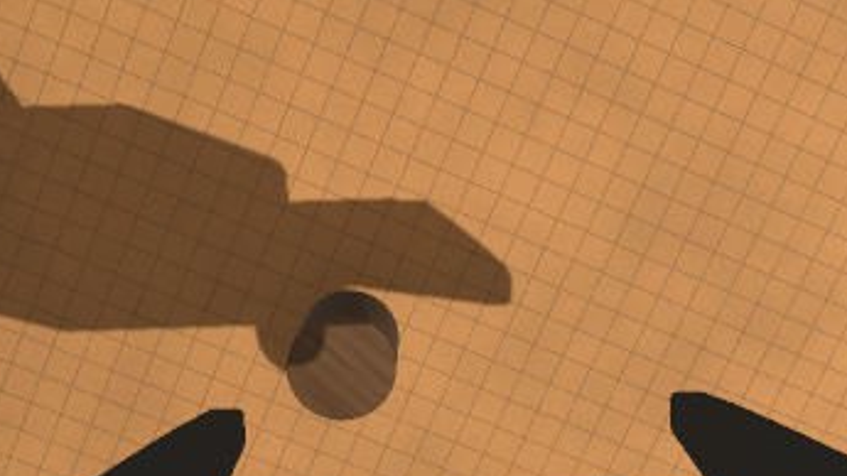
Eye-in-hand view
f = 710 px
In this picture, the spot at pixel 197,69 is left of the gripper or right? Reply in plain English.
Horizontally, the spot at pixel 197,69 is offset from the gripper to the left.

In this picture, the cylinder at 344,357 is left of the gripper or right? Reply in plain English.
Horizontally, the cylinder at 344,357 is offset from the gripper to the left.

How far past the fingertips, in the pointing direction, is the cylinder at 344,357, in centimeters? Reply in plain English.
Along the gripper's pointing direction, the cylinder at 344,357 lies ahead of the fingertips by 3.8 centimeters.

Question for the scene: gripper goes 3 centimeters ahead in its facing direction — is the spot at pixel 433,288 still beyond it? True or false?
True

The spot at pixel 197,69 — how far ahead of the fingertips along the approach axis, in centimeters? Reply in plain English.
Moving straight along its axis, the tool tip reaches the level of the spot at pixel 197,69 after 5.7 centimeters.

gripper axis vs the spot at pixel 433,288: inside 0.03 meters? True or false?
True

